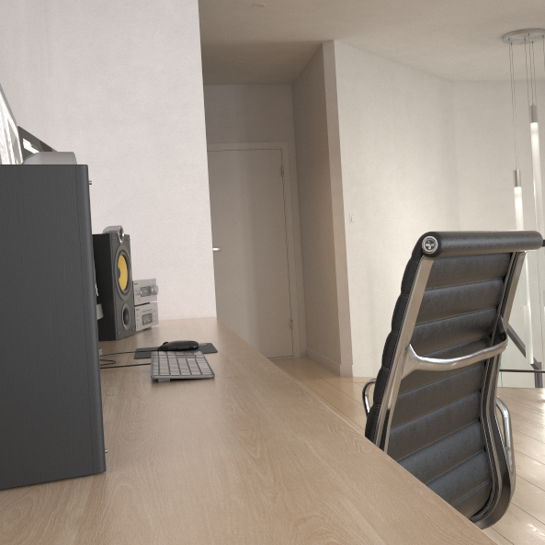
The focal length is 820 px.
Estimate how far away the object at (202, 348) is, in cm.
207.5
